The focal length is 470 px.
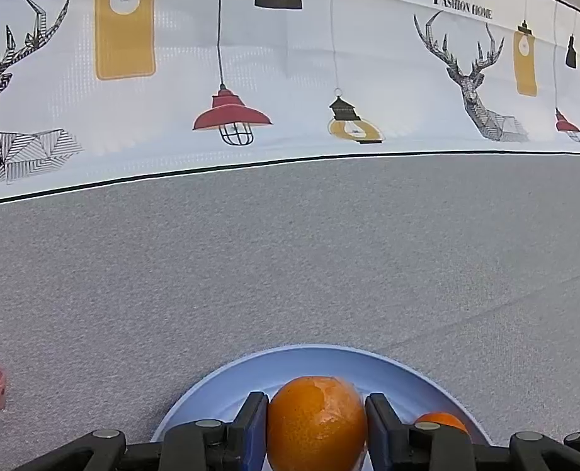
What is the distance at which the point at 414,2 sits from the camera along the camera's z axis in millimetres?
556

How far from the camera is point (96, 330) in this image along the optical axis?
267mm

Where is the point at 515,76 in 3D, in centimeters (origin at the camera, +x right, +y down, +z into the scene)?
(36.1, -27.1, 67.4)

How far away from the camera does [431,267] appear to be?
376 mm

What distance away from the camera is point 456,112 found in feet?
1.973

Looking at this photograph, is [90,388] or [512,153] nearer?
[90,388]

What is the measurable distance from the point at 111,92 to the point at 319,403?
15.21 inches

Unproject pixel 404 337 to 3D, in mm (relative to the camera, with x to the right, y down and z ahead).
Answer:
(80, 70, 314)

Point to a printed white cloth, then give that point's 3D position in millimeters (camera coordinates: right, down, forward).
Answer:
(271, 46), at (-22, -207, 484)

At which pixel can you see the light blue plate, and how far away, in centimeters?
[334, 361], 26.3 centimeters

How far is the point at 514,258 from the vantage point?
0.413m

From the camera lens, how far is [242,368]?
24.3 centimetres

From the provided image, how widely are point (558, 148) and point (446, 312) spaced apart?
0.500 m

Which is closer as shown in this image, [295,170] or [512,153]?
[295,170]

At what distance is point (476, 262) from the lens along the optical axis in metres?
0.397

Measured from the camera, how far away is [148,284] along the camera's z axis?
302 millimetres

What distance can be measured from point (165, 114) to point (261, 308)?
23.0 centimetres

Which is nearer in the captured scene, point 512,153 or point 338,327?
point 338,327

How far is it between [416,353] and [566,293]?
0.656ft
